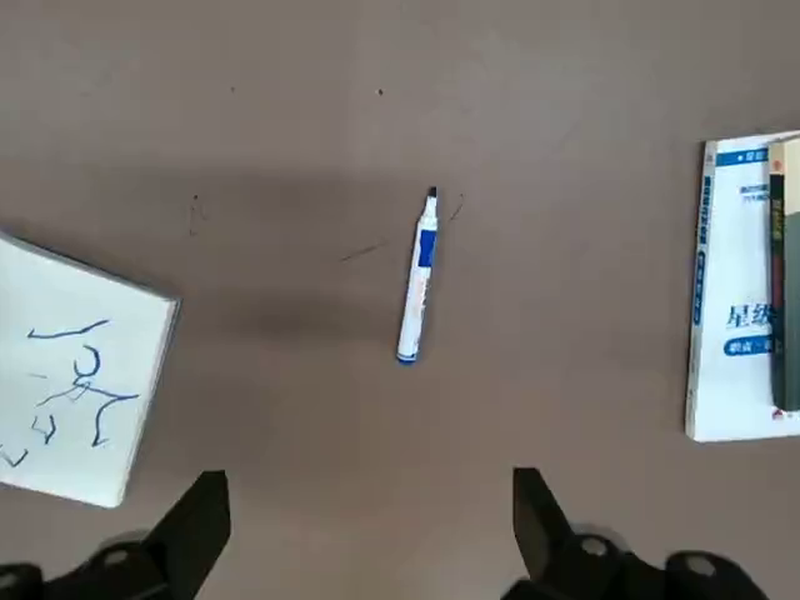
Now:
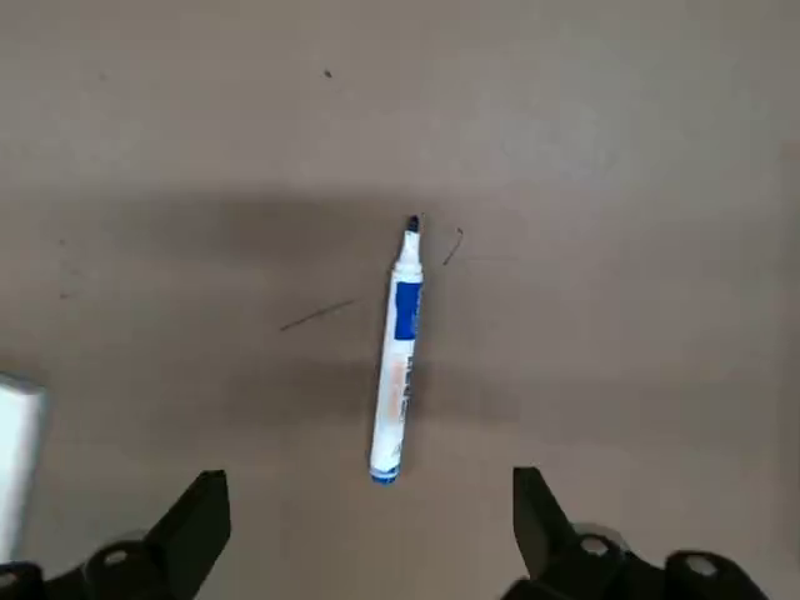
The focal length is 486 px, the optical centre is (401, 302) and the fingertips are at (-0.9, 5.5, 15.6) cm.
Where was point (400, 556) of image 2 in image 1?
[415, 418]
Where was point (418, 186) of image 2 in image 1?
[436, 167]
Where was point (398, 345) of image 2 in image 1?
[420, 270]
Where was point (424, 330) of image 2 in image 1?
[437, 263]
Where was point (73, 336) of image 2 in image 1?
[200, 262]
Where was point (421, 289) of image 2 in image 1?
[436, 235]
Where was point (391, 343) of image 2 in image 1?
[416, 268]
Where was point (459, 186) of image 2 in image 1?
[462, 167]
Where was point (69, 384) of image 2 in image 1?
[197, 298]
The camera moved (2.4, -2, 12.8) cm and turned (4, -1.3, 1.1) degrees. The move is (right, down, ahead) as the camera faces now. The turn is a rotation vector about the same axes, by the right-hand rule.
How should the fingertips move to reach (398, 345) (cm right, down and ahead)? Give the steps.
Same point in image 1: (420, 270)
Lens distortion: small
With the camera's turn undone = (420, 270) rotated by (-4, 1.3, -1.1) degrees = (431, 303)
Disparity in y = 303 - 345 = -42 px
Pixels from centre = 303 - 302 = 1 px
Depth = (focal length × move down - pixels from centre × move ahead) / disparity = (486 × (-2) - 1 × 12.8) / (-42) = (-972 - 12.8) / (-42) = -984.8 / (-42) = 23.4 cm
Right of the camera = (x - centre x) × depth / focal length = (398 - 401) × 23.4 / 486 = -0.1 cm
Down from the camera = (y - centre y) × depth / focal length = (345 - 302) × 23.4 / 486 = 2.1 cm
From the fingertips = (right, down, depth) - fingertips = (-0.1, 2.1, 23.4) - (-0.9, 5.5, 15.6) = (0.8, -3.4, 7.8) cm
Is that point where the fingertips would close? no
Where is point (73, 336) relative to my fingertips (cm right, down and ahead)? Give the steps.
Same point in image 1: (200, 262)
Lens distortion: small
With the camera's turn undone = (200, 262) rotated by (-4, 1.3, -1.1) degrees = (213, 300)
Disparity in x = 213 - 73 = 140 px
Pixels from centre = 213 - 401 = -188 px
Depth = (focal length × move right - pixels from centre × move ahead) / disparity = (486 × 2.4 - (-188) × 12.8) / 140 = (1166.4 - (-2406.4)) / 140 = 3572.8 / 140 = 25.5 cm
Right of the camera ≈ -17.4 cm
Down from the camera ≈ 1.8 cm
From the fingertips = (right, down, depth) - fingertips = (-17.4, 1.8, 25.5) - (-0.9, 5.5, 15.6) = (-16.5, -3.7, 9.9) cm
Is that point where the fingertips would close? no
